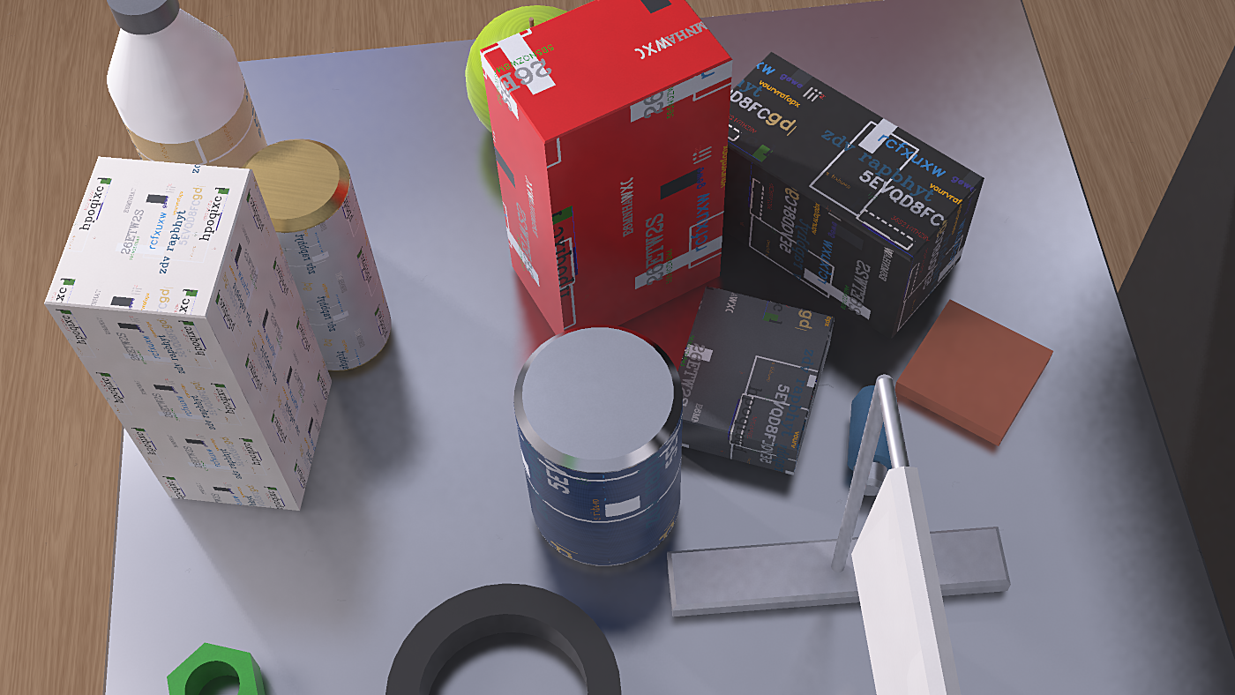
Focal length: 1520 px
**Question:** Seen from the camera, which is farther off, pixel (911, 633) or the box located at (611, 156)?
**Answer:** The box located at (611, 156) is further away.

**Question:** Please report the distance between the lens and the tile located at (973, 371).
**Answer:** Roughly 778 millimetres.

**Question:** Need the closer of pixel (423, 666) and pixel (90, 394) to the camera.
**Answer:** Pixel (423, 666) sits closer.

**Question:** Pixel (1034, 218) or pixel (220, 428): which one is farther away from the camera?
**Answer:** The farther one is pixel (1034, 218).

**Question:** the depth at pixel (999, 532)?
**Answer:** Somewhere near 732 millimetres.

